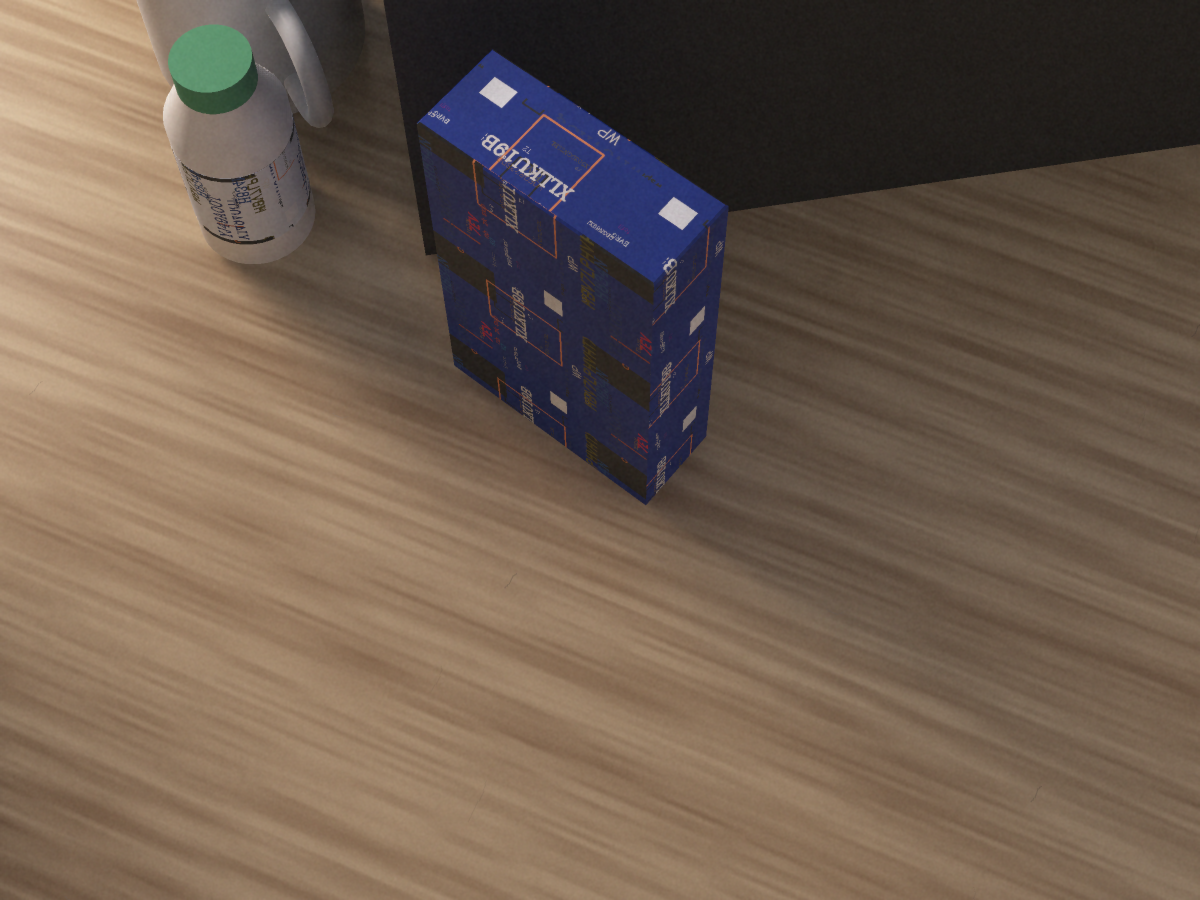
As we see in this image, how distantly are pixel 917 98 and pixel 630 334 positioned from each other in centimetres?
18.6

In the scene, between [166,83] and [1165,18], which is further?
[166,83]

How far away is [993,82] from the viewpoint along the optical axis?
0.73 meters

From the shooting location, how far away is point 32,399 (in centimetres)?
74.9

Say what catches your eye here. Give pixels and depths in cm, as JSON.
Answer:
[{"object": "bottle", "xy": [237, 147], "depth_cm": 70.8}]

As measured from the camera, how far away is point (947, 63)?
0.72 m

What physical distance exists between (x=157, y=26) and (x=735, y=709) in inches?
13.85

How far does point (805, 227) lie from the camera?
30.72 inches

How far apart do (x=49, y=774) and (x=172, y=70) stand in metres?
0.25

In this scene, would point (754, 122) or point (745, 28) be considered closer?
point (745, 28)

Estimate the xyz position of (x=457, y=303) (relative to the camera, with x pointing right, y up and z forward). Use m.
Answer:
(-0.052, 0.053, 0.701)

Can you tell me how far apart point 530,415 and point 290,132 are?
13.9cm

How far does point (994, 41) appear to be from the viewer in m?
0.71

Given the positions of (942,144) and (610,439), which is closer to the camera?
(610,439)

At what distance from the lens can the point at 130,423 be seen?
2.440 ft

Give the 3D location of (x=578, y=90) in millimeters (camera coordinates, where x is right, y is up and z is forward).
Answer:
(-8, 129, 694)

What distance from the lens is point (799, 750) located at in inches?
27.00

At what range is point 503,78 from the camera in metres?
0.61
